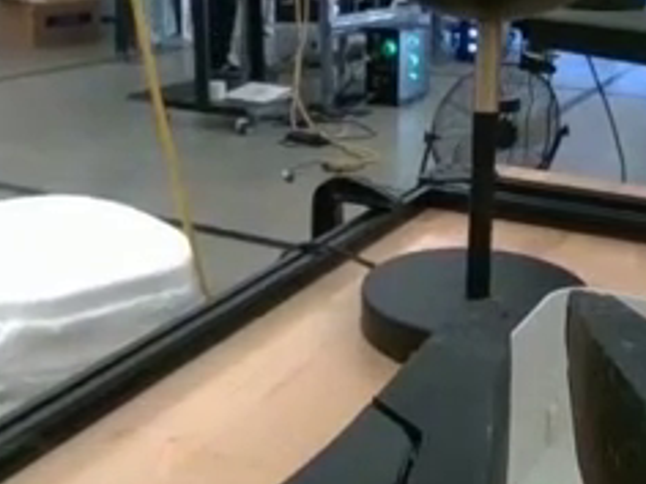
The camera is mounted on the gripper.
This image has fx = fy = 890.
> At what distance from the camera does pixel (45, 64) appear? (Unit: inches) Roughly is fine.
About 231 inches.
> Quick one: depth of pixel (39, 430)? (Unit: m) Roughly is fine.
About 0.47 metres.
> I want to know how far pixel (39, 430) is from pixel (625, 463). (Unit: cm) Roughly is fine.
About 42 centimetres.
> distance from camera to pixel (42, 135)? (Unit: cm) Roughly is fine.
About 440 centimetres.
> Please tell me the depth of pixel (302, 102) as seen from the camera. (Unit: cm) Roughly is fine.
About 484 centimetres.
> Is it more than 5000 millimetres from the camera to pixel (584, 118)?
No.
